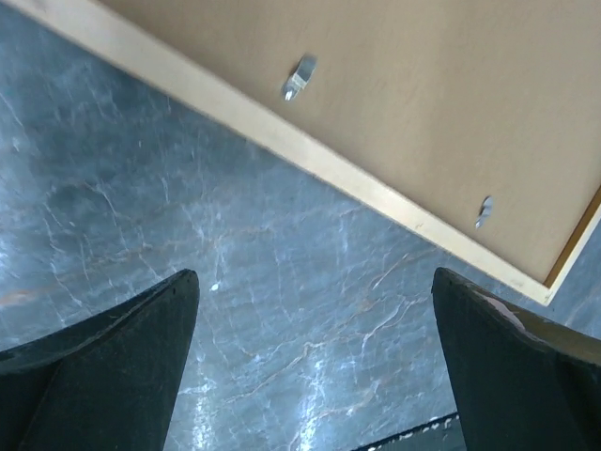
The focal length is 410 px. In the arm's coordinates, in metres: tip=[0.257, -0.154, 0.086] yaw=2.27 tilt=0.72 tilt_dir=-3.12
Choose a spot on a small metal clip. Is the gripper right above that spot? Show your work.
Small metal clip: at (297, 82)
Spot straight below the gripper: (246, 221)
Error right in the image ≈ 0.025 m
Error up in the image ≈ 0.068 m
Image right, in the arm's axes = (cos(yaw), sin(yaw)) = (cos(2.27), sin(2.27)) = (-0.644, 0.765)
Image up, in the arm's axes = (-sin(yaw), cos(yaw)) = (-0.765, -0.644)
Move = error right × image right + error up × image up = 0.025 × (-0.644, 0.765) + 0.068 × (-0.765, -0.644) = (-0.068, -0.025) m
Goal = tip + move = (0.257, -0.154) + (-0.068, -0.025) = (0.189, -0.179) m
Distance to move = √((-0.068)² + (-0.025)²) = 0.072 m
Lined up (within 0.02 m)? 0.072 ≥ 0.02, so no
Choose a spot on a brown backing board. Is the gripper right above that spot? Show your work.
Brown backing board: at (477, 98)
Spot straight below the gripper: (246, 221)
Error right in the image ≈ 0.148 m
Error up in the image ≈ 0.059 m
Image right, in the arm's axes = (cos(yaw), sin(yaw)) = (cos(2.27), sin(2.27)) = (-0.644, 0.765)
Image up, in the arm's axes = (-sin(yaw), cos(yaw)) = (-0.765, -0.644)
Move = error right × image right + error up × image up = 0.148 × (-0.644, 0.765) + 0.059 × (-0.765, -0.644) = (-0.140, 0.075) m
Goal = tip + move = (0.257, -0.154) + (-0.140, 0.075) = (0.117, -0.079) m
Distance to move = √((-0.140)² + 0.075²) = 0.159 m
Lined up (within 0.02 m)? 0.159 ≥ 0.02, so no
